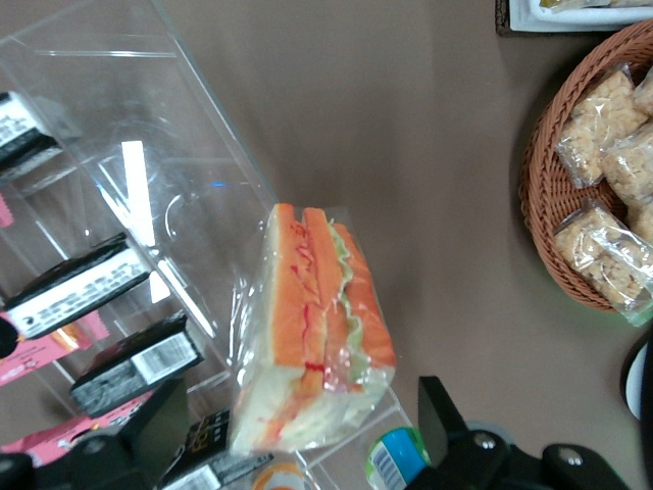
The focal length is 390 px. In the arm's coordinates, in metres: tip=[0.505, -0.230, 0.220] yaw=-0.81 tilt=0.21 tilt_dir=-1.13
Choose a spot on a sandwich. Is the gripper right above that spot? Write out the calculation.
Sandwich: at (318, 361)
Going straight down, the gripper lands at: (306, 380)
Gap right in the picture: about 0.002 m
Gap up in the picture: about 0.017 m
Picture right, in the arm's axes = (cos(yaw), sin(yaw)) = (cos(-0.81), sin(-0.81)) = (0.689, -0.724)
Picture up, in the arm's axes = (-sin(yaw), cos(yaw)) = (0.724, 0.689)
Move = gap right * picture right + gap up * picture up = 0.002 * (0.689, -0.724) + 0.017 * (0.724, 0.689) = (0.014, 0.010) m
Target = tip + move = (0.505, -0.230) + (0.014, 0.010) = (0.519, -0.220) m
Length of the move = sqrt(0.014^2 + 0.010^2) = 0.017 m
Lined up (within 0.02 m)? 0.017 < 0.02, so yes
